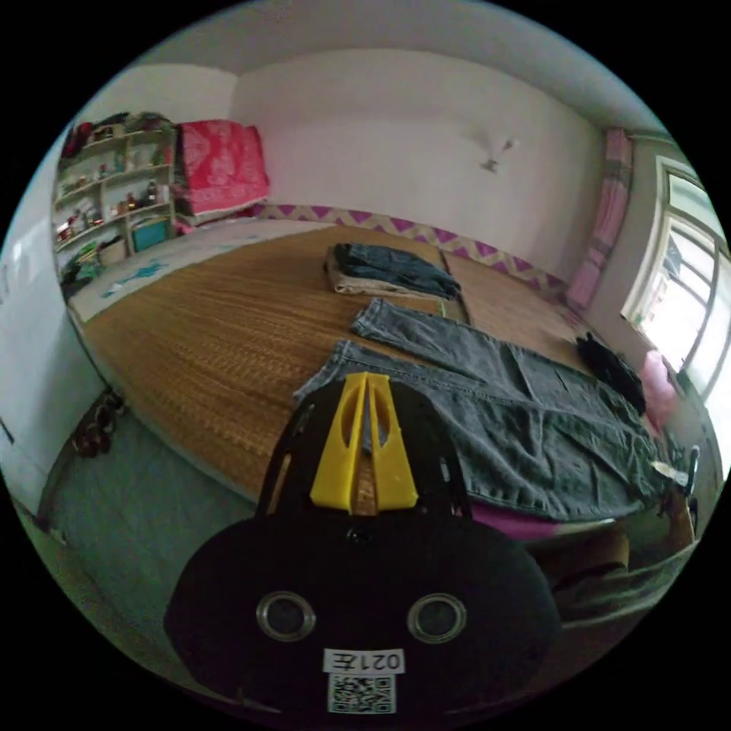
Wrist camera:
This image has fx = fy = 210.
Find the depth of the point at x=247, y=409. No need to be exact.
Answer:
Around 0.25 m.
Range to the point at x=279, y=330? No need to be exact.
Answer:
Looks like 0.39 m.
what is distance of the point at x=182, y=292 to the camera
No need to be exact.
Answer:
It's roughly 0.45 m from the lens.
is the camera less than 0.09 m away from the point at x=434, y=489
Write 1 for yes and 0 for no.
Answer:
1
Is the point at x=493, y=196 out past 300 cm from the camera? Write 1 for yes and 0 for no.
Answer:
0
